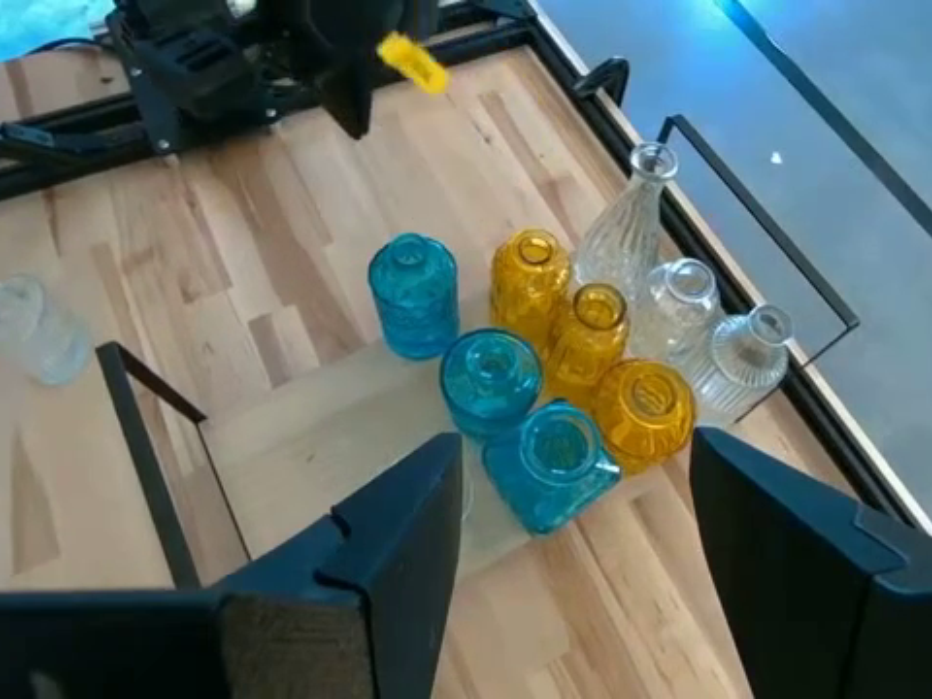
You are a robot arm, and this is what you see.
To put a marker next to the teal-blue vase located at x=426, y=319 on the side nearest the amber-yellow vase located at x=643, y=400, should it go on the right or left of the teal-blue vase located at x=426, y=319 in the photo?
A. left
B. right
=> B.
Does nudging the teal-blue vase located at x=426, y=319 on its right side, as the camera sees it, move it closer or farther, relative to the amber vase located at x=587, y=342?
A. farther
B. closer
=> A.
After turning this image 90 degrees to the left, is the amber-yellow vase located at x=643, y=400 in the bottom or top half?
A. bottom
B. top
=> B.
